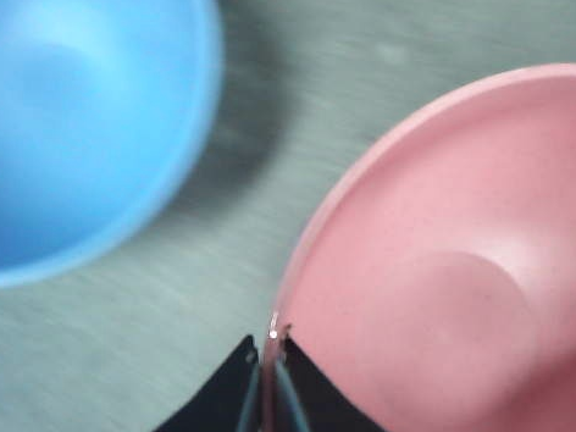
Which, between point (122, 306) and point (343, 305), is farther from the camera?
point (122, 306)

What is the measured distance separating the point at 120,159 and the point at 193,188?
0.034 m

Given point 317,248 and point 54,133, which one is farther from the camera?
point 54,133

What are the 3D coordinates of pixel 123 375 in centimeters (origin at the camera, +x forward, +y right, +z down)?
(22.8, -6.9, 6.7)

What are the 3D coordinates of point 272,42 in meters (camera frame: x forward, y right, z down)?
(0.259, -0.007, -0.080)

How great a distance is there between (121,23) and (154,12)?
0.023m

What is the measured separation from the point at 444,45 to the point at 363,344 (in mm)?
163

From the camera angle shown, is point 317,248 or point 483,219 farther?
point 483,219

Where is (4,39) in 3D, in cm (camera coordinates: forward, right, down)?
(23.5, -12.0, -7.5)

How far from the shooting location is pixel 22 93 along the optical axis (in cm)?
23.6

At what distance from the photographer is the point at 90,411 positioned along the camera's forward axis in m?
0.224

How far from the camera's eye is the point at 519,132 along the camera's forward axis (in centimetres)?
15.4

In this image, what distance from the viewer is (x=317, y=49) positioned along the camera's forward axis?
0.261 metres

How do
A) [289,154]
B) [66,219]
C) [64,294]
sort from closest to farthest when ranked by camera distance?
1. [66,219]
2. [64,294]
3. [289,154]

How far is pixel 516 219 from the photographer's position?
172mm

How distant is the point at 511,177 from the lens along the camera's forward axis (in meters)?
0.163

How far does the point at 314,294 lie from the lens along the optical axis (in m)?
0.150

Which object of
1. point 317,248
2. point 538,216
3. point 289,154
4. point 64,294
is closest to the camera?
point 317,248

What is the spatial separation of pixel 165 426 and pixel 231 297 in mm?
152

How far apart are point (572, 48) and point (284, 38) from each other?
0.139 meters

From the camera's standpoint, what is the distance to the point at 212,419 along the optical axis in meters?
0.088

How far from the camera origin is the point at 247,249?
0.243m

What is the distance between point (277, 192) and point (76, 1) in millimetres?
117
